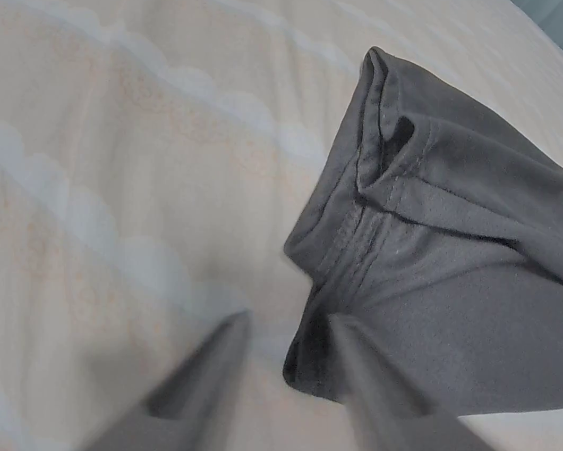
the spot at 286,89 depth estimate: 12.7 centimetres
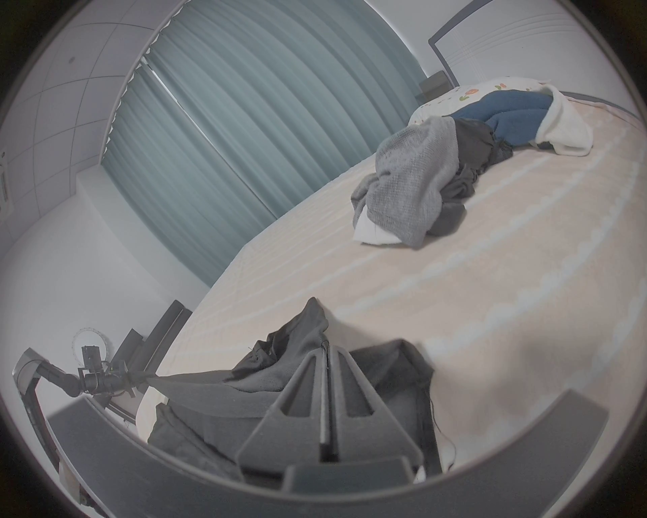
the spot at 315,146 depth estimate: 115.4 centimetres
